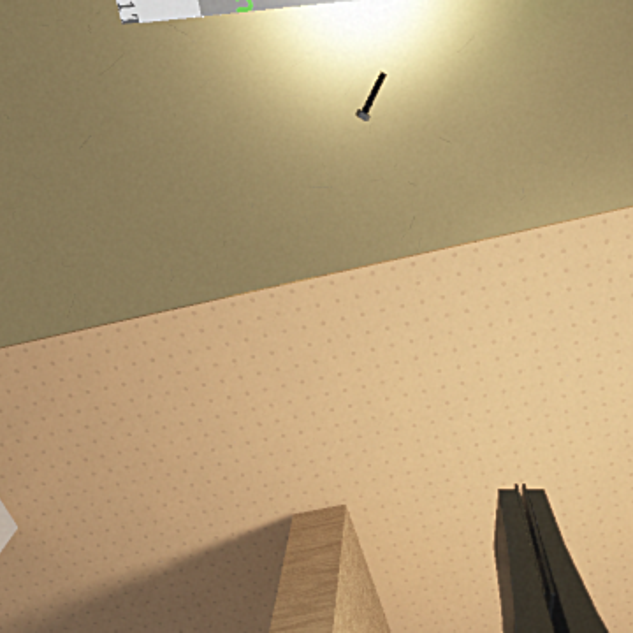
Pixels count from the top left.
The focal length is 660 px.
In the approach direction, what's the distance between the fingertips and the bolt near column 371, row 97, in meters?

About 0.299 m

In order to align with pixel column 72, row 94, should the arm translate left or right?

Left

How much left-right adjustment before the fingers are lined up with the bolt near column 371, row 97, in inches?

1.6 in to the left

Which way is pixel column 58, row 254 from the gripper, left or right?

Left

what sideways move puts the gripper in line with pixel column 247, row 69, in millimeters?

114 mm to the left

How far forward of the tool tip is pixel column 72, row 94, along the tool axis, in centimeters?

About 30.6 cm

